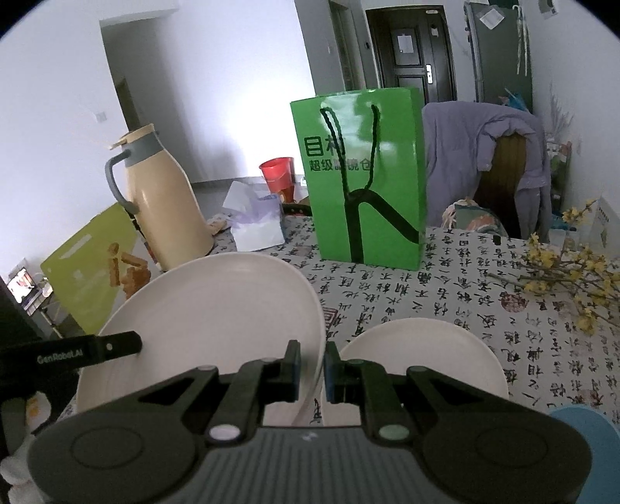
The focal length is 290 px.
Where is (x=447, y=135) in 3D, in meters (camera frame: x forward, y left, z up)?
(0.841, -0.482, 0.510)

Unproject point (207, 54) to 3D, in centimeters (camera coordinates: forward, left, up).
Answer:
(230.4, 114.9, 249.7)

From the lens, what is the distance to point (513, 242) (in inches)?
17.77

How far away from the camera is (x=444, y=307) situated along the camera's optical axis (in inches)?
14.98

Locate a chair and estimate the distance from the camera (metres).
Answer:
[504, 178], 0.789 metres

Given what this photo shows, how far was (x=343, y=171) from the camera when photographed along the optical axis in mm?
398

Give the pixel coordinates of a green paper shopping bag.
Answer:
(364, 175)

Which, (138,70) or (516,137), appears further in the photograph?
(138,70)

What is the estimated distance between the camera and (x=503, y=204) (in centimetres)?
82.5

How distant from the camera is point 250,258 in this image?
0.712 ft

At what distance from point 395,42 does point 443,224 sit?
13.944 feet

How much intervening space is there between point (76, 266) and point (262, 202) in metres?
0.413

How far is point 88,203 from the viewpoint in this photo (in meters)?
1.940

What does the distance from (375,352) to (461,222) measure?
0.627 metres

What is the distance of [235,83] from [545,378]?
10.892 feet

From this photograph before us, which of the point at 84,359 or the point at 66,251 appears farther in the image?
the point at 66,251

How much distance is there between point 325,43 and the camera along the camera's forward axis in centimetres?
227.1

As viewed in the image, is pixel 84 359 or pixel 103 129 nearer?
pixel 84 359

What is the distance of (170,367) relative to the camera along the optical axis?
0.192 m
